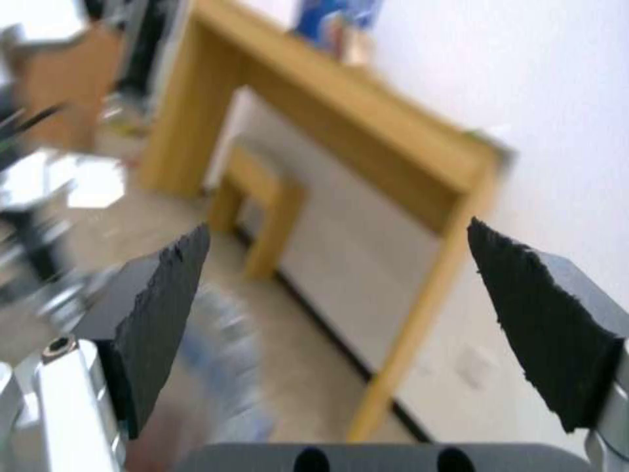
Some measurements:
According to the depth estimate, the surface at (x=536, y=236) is 1.124 m from the camera.
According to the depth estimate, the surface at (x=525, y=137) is 1.158 m from the camera.
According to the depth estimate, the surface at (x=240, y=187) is 1.698 m from the camera.
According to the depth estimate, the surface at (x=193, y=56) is 1.528 m from the camera.
